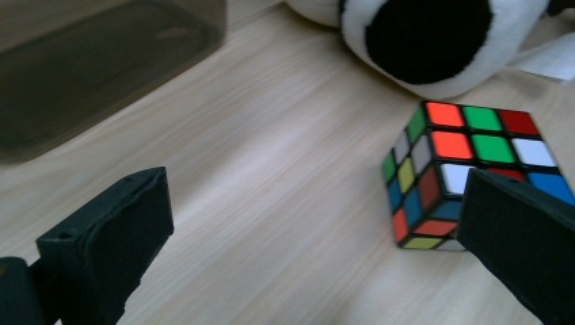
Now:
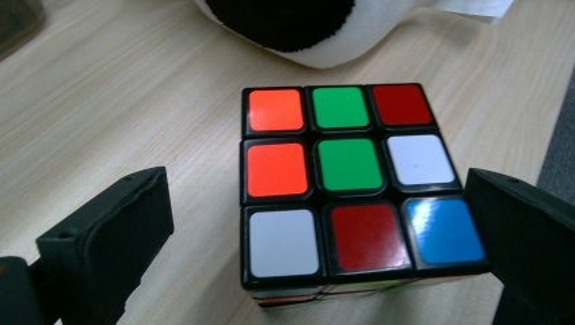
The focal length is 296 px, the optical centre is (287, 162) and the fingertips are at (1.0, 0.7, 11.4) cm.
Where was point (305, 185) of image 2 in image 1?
[470, 154]
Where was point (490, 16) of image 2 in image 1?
[560, 79]
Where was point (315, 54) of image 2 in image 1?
[433, 88]
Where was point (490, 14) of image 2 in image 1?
[561, 77]
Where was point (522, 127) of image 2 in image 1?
out of view
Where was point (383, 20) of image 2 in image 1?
[486, 72]
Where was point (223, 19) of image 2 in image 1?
[373, 57]
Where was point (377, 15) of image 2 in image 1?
[485, 68]
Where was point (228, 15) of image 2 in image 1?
[380, 55]
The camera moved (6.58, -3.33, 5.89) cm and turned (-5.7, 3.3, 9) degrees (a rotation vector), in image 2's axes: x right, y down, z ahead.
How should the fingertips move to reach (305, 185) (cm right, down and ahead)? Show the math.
In image 1: (470, 154)
Lens distortion: small
With the camera's turn undone = (470, 154) rotated by (5.7, -3.3, -9) degrees = (444, 98)
Parallax in x = 444 - 305 = 139 px
Pixels from centre = 444 - 287 = 157 px
Depth = (focal length × move right - pixels from centre × move ahead) / parallax = (296 × 6.58 - 157 × 5.89) / 139 = (1947.68 - 924.73) / 139 = 1022.95 / 139 = 7.4 cm
Right of the camera = (x - centre x) × depth / focal length = (305 - 287) × 7.4 / 296 = 0.5 cm
Down from the camera = (y - centre y) × depth / focal length = (185 - 162) × 7.4 / 296 = 0.6 cm
From the fingertips = (right, down, depth) - fingertips = (0.5, 0.6, 7.4) - (1.0, 0.7, 11.4) = (-0.5, -0.1, -4.0) cm
Would the fingertips close on that exact spot? maybe
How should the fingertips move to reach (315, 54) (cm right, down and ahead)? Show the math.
In image 1: (433, 88)
Lens distortion: small
With the camera's turn undone = (433, 88) rotated by (5.7, -3.3, -9) degrees = (401, 37)
Parallax in x = 401 - 315 = 86 px
Pixels from centre = 401 - 287 = 114 px
Depth = (focal length × move right - pixels from centre × move ahead) / parallax = (296 × 6.58 - 114 × 5.89) / 86 = (1947.68 - 671.46) / 86 = 1276.22 / 86 = 14.8 cm
Right of the camera = (x - centre x) × depth / focal length = (315 - 287) × 14.8 / 296 = 1.4 cm
Down from the camera = (y - centre y) × depth / focal length = (54 - 162) × 14.8 / 296 = -5.4 cm
From the fingertips = (right, down, depth) - fingertips = (1.4, -5.4, 14.8) - (1.0, 0.7, 11.4) = (0.4, -6.1, 3.4) cm
Would the fingertips close on that exact spot? no
